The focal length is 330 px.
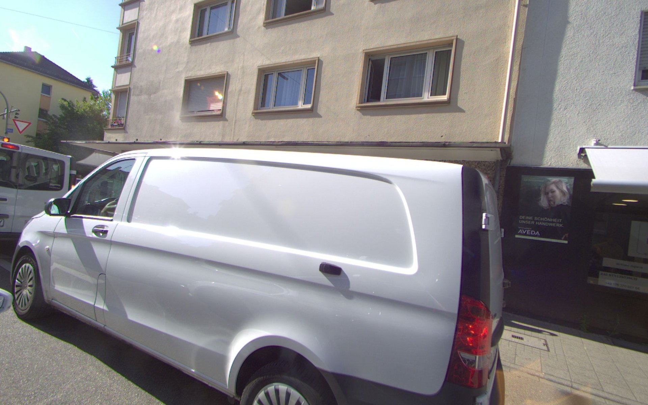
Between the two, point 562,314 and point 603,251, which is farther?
point 603,251

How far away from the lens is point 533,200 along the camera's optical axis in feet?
21.2

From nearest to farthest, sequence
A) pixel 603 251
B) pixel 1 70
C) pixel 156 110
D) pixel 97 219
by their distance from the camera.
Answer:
1. pixel 97 219
2. pixel 603 251
3. pixel 156 110
4. pixel 1 70

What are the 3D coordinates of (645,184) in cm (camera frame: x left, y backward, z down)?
(-410, -427, -33)

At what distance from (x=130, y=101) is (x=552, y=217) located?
1571cm

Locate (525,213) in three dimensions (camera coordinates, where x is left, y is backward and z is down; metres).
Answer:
(-3.92, -6.52, 0.04)

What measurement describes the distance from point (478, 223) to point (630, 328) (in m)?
6.35

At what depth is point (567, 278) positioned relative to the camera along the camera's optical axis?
609 cm

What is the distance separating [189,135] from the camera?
12095 mm

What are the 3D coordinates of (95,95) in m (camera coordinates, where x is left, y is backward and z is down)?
(29.31, -42.45, -14.20)

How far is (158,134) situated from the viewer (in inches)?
516

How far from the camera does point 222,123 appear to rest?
1126cm

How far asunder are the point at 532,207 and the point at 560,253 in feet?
3.16

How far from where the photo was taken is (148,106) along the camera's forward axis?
1359 centimetres

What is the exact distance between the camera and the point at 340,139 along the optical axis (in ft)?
28.9

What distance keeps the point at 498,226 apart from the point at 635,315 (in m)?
6.27

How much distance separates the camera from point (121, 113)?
49.6ft

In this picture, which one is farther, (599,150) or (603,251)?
(603,251)

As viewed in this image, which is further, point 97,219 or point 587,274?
point 587,274

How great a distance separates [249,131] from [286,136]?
4.93 ft

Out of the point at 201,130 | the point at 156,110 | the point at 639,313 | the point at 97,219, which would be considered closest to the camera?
the point at 97,219

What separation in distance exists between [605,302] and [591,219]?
142 centimetres

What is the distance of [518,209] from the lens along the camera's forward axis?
21.6ft
